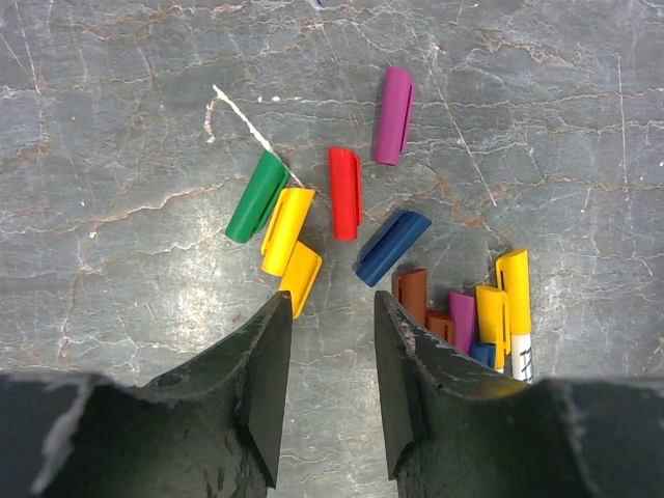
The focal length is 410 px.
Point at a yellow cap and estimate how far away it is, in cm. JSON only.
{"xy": [294, 202], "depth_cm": 17.8}
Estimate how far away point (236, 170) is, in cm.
18.5
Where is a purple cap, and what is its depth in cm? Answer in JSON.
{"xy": [399, 87], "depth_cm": 17.7}
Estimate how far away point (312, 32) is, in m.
0.181
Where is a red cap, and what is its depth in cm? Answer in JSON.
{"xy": [344, 161], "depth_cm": 17.8}
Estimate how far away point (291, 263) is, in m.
0.184
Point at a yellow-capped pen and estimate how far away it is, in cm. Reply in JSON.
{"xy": [513, 277], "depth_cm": 19.5}
